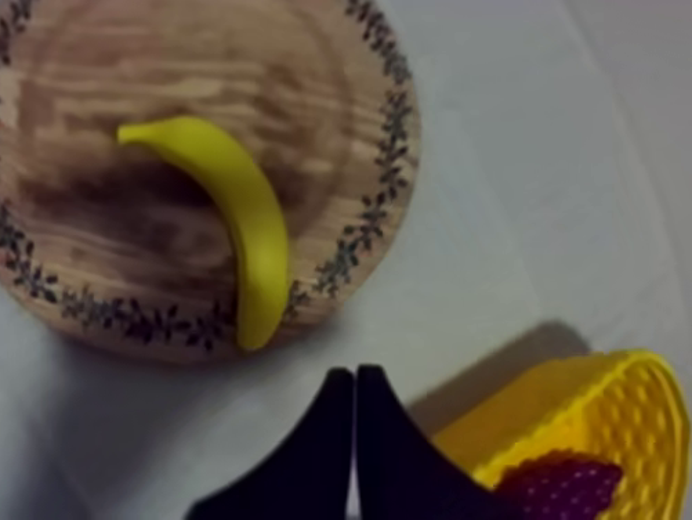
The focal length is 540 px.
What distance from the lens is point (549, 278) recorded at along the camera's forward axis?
0.396 m

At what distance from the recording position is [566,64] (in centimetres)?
42.2

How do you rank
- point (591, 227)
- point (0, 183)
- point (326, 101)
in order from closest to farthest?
point (0, 183), point (326, 101), point (591, 227)

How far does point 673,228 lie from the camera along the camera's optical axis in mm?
452

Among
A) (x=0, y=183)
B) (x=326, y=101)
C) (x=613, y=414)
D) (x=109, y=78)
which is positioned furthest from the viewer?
(x=613, y=414)

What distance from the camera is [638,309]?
43.6 cm

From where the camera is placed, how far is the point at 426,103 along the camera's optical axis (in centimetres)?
36.5

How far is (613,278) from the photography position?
1.392 ft

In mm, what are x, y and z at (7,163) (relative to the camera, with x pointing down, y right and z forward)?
(-54, -193, 258)

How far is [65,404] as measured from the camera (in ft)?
0.874

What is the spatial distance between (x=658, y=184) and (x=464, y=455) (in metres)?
0.347

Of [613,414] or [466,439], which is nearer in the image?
[466,439]

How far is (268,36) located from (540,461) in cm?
36.3

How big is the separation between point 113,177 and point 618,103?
43.1 cm

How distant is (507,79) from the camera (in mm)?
395

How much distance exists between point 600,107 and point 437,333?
26.4cm

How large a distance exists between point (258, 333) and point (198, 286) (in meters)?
0.046

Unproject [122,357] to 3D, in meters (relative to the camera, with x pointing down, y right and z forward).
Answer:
(0.055, -0.127, 0.281)

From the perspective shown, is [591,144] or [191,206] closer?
[191,206]

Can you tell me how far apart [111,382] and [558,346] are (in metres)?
0.322

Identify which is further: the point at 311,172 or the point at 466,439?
the point at 311,172

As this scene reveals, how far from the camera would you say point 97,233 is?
27.9cm

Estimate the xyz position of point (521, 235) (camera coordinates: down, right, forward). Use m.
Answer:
(-0.018, 0.131, 0.388)
